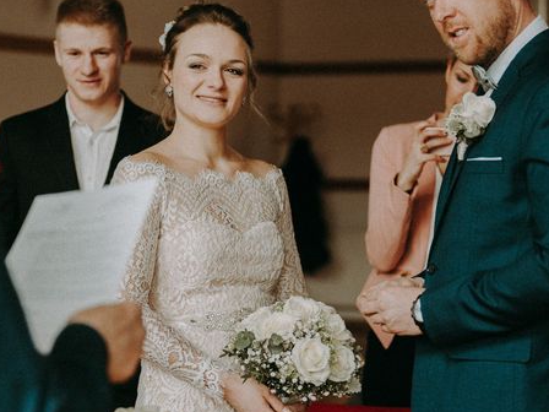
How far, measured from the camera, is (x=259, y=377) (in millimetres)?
2648

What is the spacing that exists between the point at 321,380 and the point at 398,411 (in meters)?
0.74

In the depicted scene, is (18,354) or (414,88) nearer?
(18,354)

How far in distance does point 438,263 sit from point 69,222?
1.23 meters

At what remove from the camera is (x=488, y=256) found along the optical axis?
7.47ft

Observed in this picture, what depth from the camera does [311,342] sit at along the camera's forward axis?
259 centimetres

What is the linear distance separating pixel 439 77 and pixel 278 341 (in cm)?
879

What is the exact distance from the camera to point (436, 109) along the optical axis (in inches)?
435

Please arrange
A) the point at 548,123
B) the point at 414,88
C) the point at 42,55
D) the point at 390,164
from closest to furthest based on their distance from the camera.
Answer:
the point at 548,123, the point at 390,164, the point at 42,55, the point at 414,88

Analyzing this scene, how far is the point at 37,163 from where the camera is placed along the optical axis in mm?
4102

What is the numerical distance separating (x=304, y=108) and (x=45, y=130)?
7544mm

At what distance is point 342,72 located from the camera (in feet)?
38.0

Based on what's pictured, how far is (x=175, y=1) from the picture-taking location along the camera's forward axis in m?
9.45

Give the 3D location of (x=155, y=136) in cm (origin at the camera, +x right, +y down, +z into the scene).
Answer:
(-44, -26, 416)

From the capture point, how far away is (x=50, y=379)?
1.08 meters

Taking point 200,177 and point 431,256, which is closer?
point 431,256

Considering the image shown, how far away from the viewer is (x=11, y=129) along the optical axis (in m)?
4.14

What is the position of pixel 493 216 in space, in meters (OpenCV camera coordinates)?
(0.44, 0.02, 2.26)

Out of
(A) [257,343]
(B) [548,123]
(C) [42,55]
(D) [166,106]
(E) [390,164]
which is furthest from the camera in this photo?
(C) [42,55]

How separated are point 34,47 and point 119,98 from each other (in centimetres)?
362

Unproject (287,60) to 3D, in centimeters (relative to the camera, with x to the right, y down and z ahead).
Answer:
(14, -153, 1179)

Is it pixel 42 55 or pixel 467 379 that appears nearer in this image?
pixel 467 379

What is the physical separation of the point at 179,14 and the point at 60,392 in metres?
2.21
